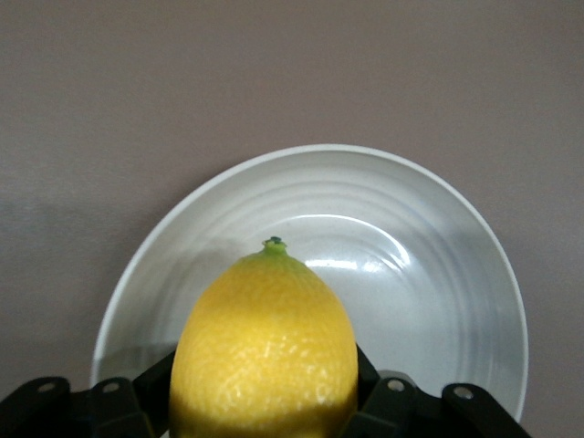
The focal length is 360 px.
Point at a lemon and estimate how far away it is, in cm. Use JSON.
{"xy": [265, 367], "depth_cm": 9.4}
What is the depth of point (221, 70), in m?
0.17
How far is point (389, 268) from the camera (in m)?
0.18
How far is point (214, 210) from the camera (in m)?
0.15
